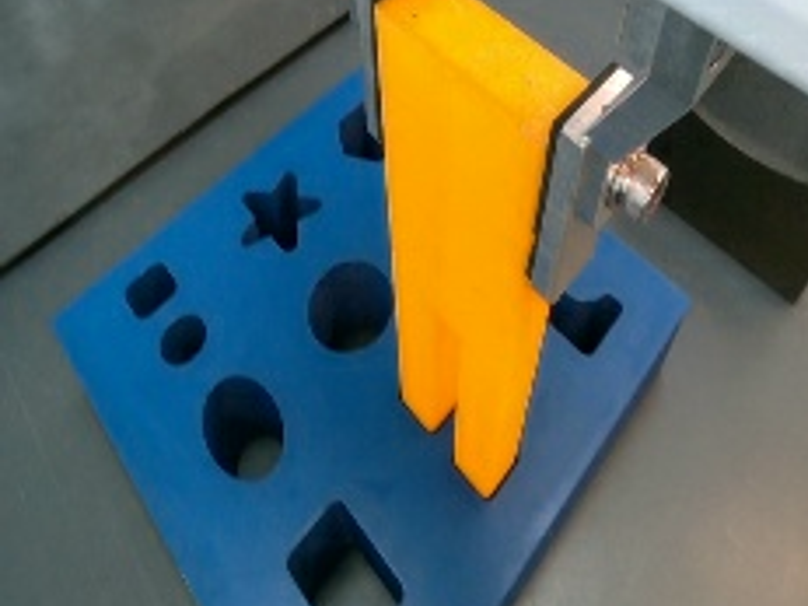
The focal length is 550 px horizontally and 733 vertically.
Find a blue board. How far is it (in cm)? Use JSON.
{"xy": [260, 324], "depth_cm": 26.7}
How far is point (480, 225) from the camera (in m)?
0.14
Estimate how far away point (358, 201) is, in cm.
30.1
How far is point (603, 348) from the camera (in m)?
0.25
